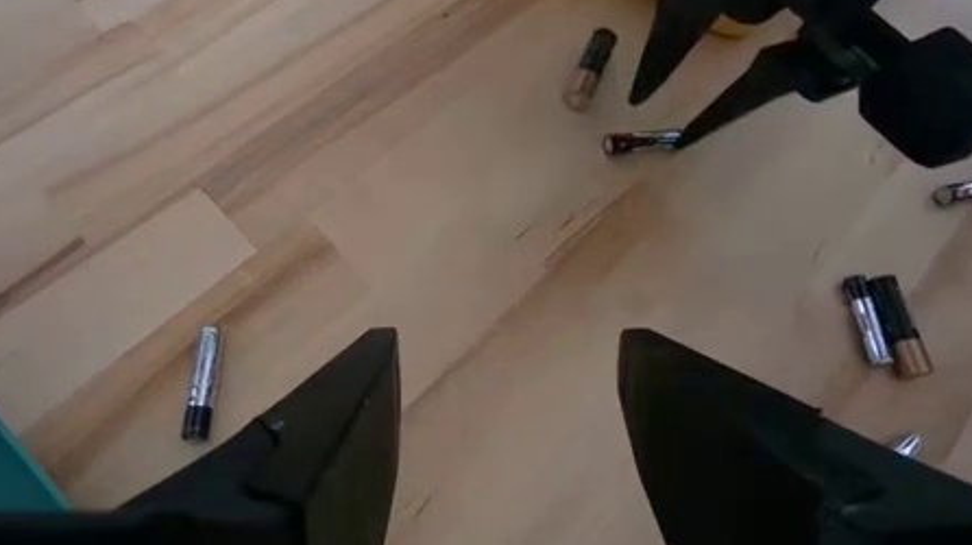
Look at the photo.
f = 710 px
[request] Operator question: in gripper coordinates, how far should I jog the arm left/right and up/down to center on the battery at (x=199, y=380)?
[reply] Shift 10.5 centimeters left and 8.9 centimeters down.
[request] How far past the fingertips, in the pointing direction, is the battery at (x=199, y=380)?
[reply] That'd be 13.8 centimeters.
